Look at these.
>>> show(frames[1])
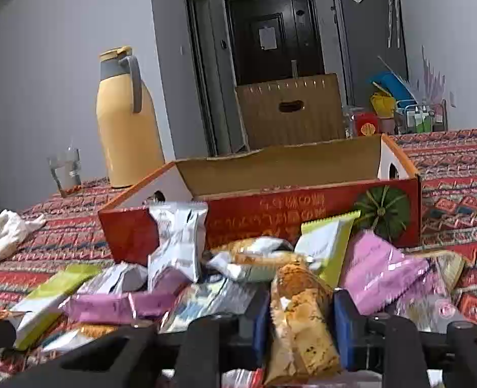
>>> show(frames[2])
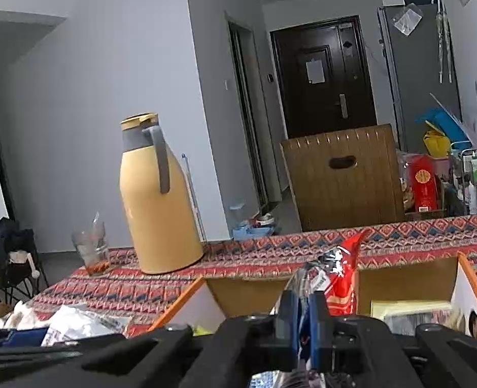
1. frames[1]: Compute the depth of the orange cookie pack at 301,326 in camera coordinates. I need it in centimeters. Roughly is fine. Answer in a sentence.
The depth is 11 centimeters.
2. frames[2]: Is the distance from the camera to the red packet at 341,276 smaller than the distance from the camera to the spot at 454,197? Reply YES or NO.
YES
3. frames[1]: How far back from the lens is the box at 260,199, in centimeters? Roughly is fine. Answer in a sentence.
The depth is 34 centimeters.
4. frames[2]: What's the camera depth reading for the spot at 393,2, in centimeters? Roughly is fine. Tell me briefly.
Depth: 263 centimeters.
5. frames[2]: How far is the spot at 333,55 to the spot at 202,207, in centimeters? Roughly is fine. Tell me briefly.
approx 284 centimeters
